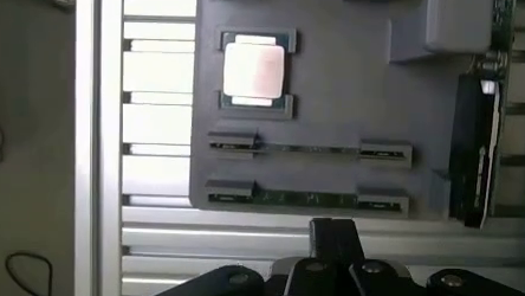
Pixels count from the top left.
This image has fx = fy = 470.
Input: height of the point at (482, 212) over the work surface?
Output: 81 millimetres
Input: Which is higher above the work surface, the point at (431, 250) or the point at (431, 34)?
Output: The point at (431, 34)
